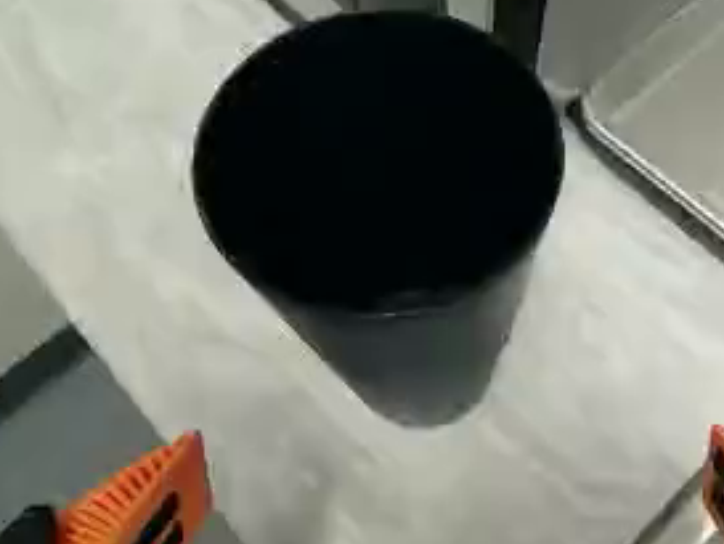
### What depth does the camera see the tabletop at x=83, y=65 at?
40.2 centimeters

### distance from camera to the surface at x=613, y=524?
25.2 centimeters

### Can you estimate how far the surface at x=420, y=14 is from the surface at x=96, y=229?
24.7 centimeters

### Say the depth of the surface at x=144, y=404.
31.1 centimeters

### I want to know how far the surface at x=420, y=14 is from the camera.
16.5 centimeters

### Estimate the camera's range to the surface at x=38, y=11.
42.6 centimeters

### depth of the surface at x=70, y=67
40.3 centimeters

